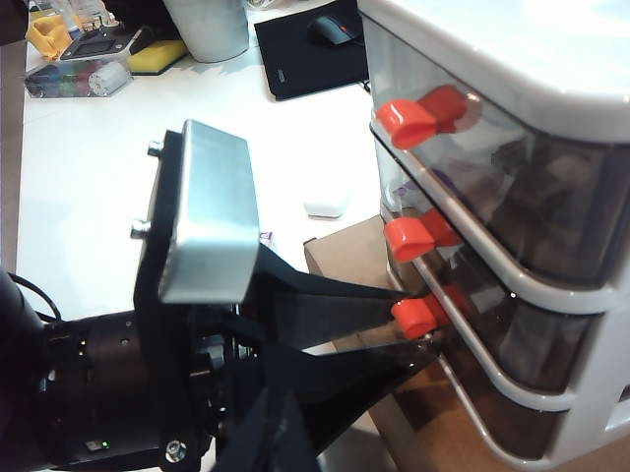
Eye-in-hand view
**Using depth, how far is the spot at pixel (228, 368) from the spot at pixel (101, 377)? Give it in centimeters. Don't use digits.**
Five centimetres

**Is the spot at pixel (376, 447) located more distant from the camera compared to the spot at pixel (41, 65)? Return a boolean.**
False

**Depth reading at the spot at pixel (101, 377)? Give it in centimeters. Don't use digits.**
Sixteen centimetres

**Check whether the spot at pixel (228, 368) lies at a greater depth than the spot at pixel (289, 456). Return a boolean.**
True

**Length of the straight line joining the spot at pixel (41, 65) and the spot at pixel (207, 234)? Give it in centimeters. Don't use digits.**
One hundred three centimetres

**what depth is the spot at pixel (340, 371) at
Give it in centimeters. Don't use digits.**
Eighteen centimetres

